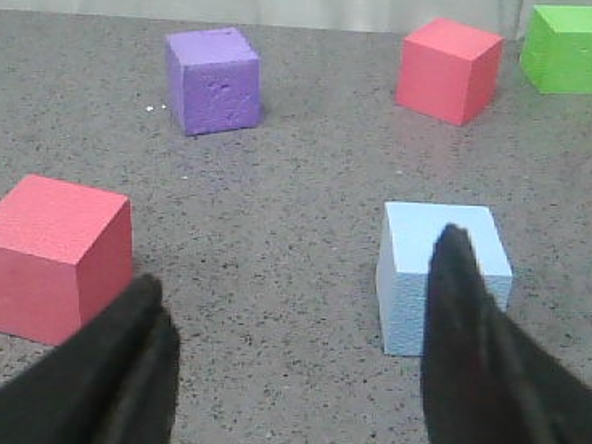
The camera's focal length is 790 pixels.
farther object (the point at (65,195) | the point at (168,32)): point at (168,32)
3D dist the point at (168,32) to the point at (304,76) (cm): 15.5
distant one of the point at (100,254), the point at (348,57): point at (348,57)
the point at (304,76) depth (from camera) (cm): 69.2
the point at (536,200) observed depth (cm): 55.4
